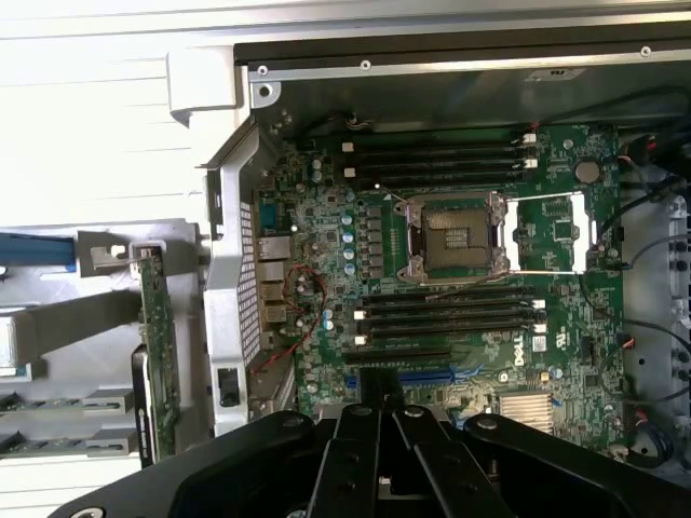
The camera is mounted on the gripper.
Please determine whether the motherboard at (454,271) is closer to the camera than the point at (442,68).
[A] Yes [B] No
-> B
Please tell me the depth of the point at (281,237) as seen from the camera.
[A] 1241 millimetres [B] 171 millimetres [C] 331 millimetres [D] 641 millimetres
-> C
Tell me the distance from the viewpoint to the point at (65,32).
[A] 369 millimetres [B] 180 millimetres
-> A
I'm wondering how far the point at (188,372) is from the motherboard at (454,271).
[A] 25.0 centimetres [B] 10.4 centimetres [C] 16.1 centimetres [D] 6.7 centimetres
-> A
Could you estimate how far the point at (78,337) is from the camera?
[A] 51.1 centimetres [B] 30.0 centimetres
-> B
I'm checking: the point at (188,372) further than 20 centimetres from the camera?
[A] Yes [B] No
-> A
